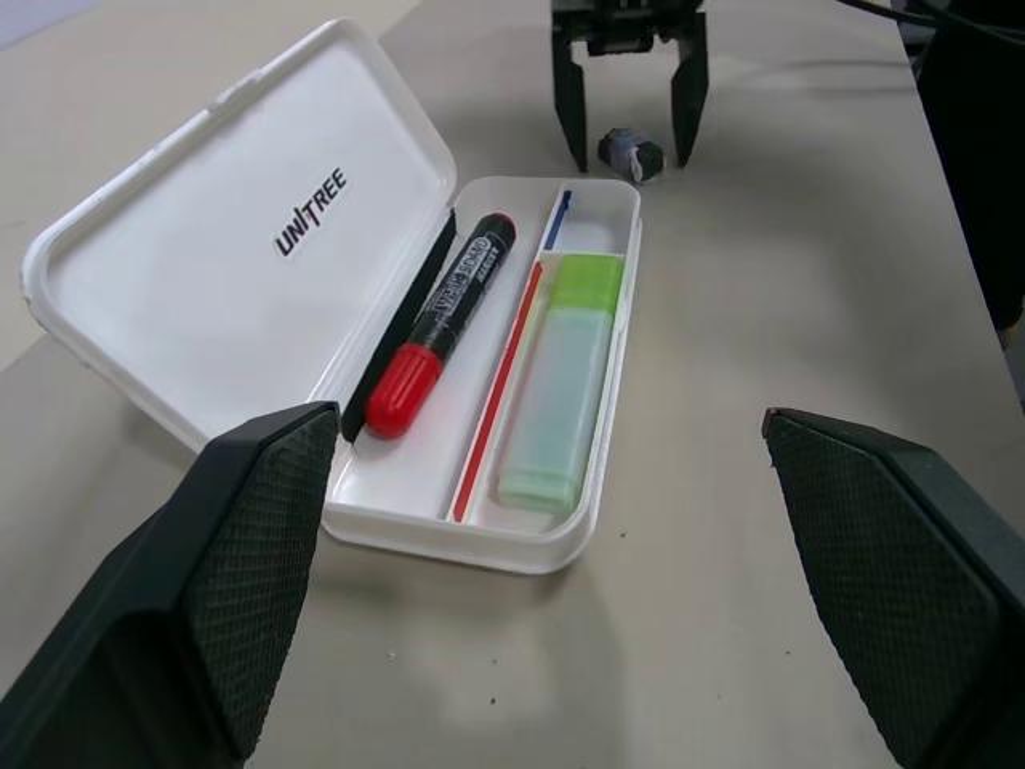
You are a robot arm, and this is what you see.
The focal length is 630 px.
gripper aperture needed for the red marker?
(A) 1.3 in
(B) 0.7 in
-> B
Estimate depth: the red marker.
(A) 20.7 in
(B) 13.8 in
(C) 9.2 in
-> C
